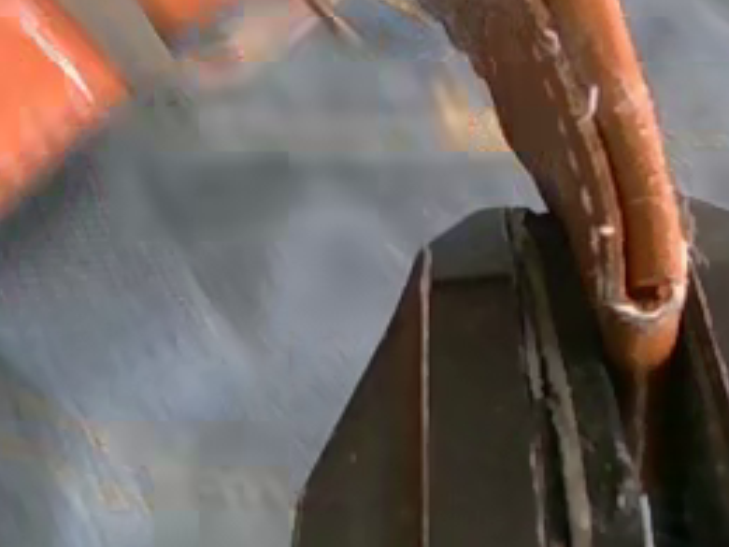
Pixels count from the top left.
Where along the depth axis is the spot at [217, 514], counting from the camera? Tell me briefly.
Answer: The z-distance from the camera to the spot at [217, 514] is 17.5 cm.
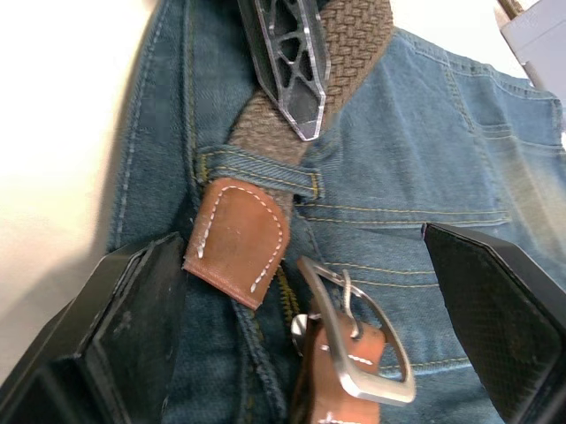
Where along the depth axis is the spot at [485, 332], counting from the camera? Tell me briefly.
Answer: The z-distance from the camera to the spot at [485, 332] is 7.3 cm.
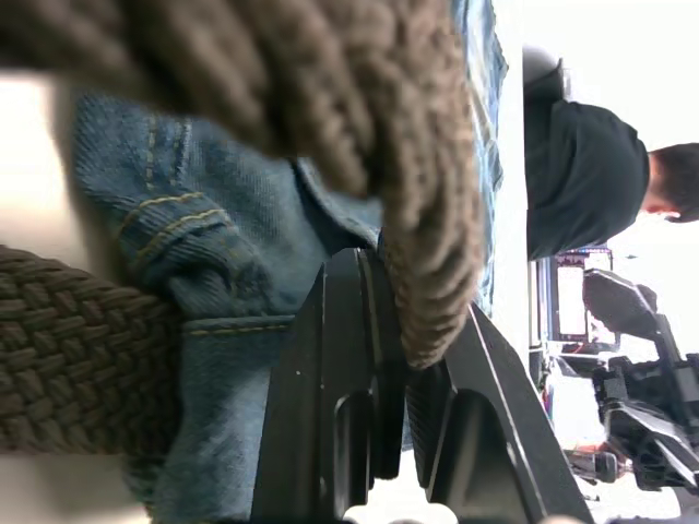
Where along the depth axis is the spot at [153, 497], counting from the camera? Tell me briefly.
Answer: The z-distance from the camera to the spot at [153, 497] is 9.3 cm.
